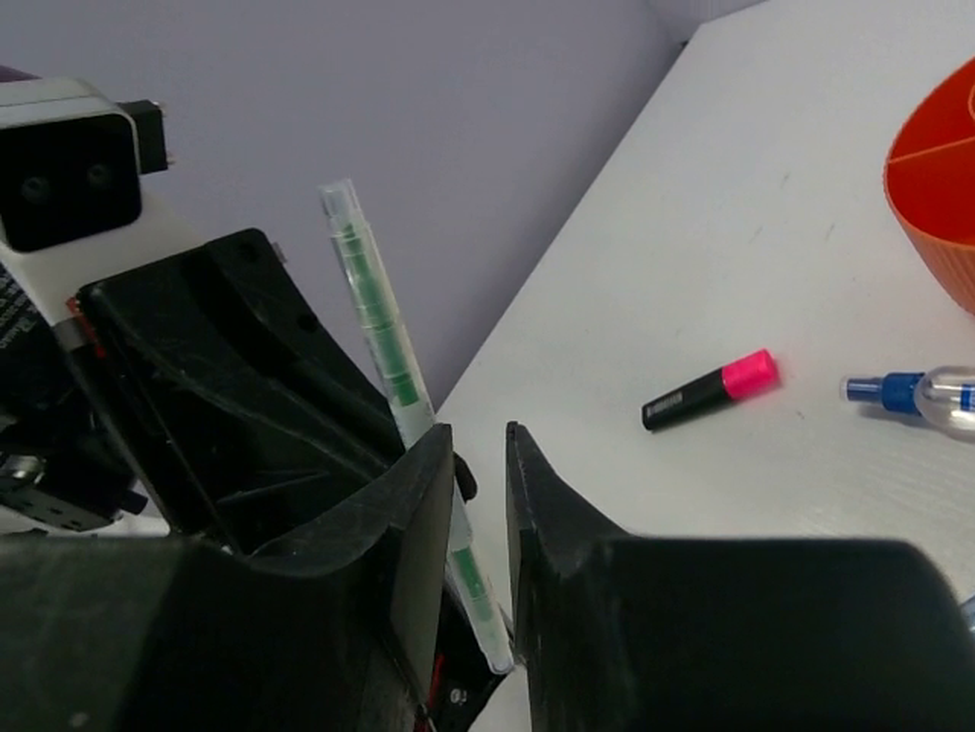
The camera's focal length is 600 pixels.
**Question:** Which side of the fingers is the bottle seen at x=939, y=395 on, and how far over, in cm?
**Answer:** Right 22.6 cm.

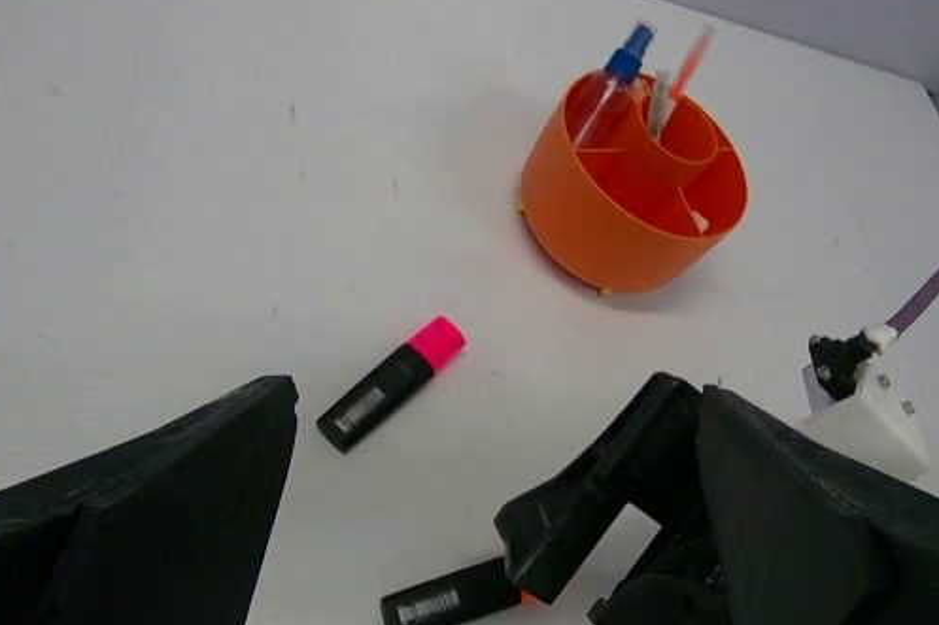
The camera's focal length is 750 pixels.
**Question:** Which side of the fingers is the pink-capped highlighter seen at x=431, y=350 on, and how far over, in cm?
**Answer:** Left 5.0 cm.

